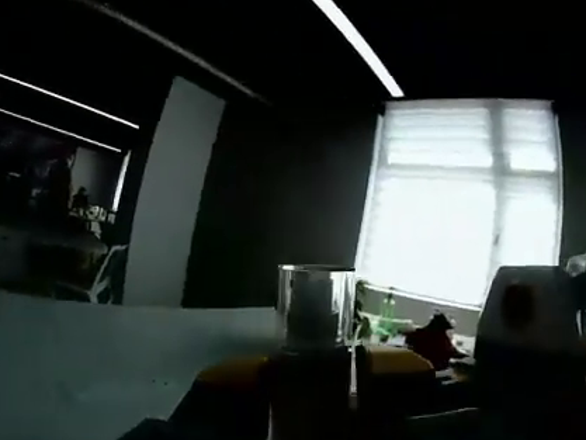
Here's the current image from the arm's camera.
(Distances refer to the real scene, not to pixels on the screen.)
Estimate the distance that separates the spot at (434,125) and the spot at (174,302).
around 3.215 meters

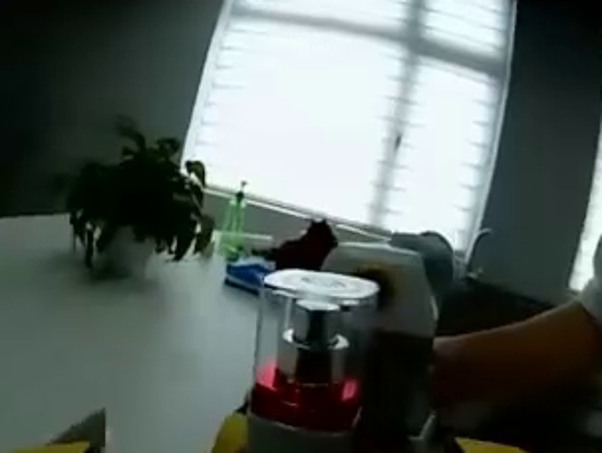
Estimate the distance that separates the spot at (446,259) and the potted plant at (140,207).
around 0.760 meters

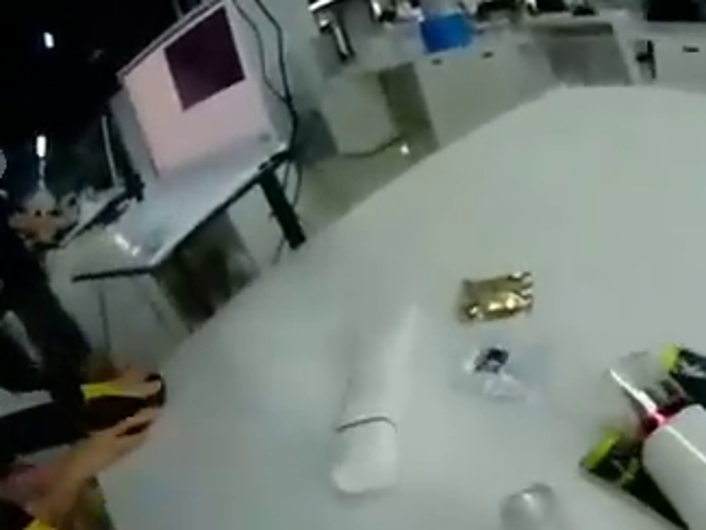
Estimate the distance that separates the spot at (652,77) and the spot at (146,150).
around 2.178 meters

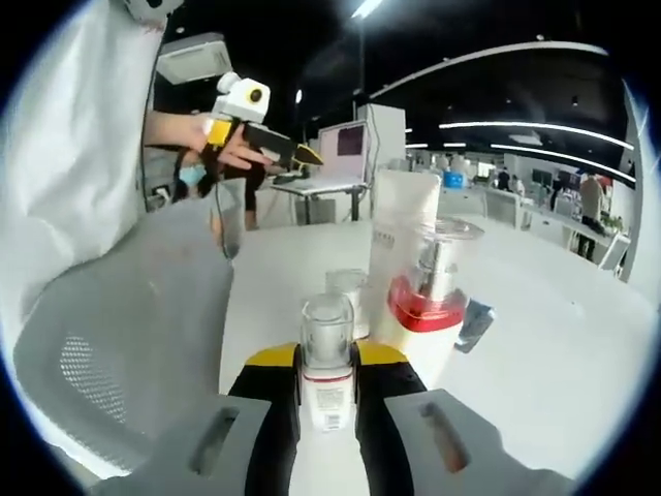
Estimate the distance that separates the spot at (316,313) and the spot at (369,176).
around 0.739 meters

